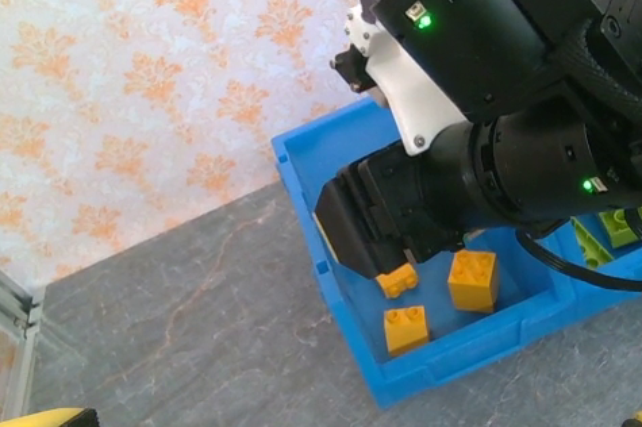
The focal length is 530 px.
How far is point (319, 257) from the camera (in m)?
0.364
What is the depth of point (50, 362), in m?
0.532
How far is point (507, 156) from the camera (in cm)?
21.7
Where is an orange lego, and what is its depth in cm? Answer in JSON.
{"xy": [472, 281], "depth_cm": 40.1}
